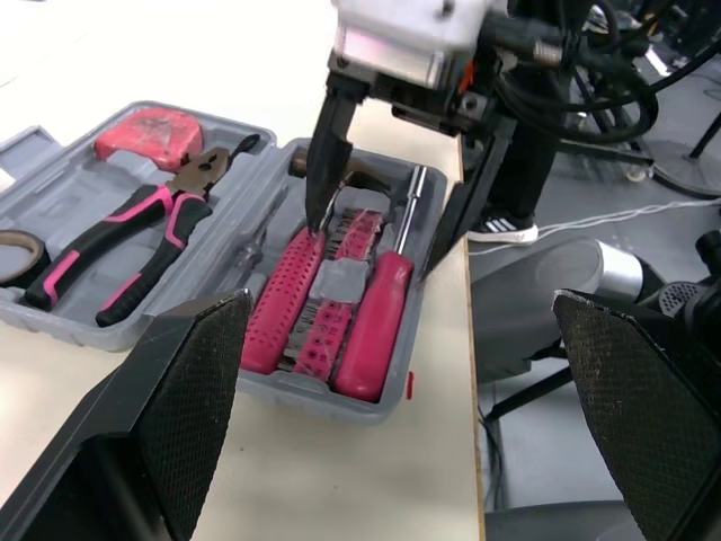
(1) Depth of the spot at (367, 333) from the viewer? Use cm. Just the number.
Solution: 22.5
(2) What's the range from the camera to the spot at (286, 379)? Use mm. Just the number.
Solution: 200
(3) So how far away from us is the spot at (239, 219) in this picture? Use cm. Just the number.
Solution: 27.0
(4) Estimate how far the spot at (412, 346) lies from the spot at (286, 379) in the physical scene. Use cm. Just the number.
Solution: 6.6
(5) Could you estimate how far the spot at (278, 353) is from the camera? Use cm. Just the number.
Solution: 21.2
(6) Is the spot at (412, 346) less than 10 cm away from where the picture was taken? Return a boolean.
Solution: False
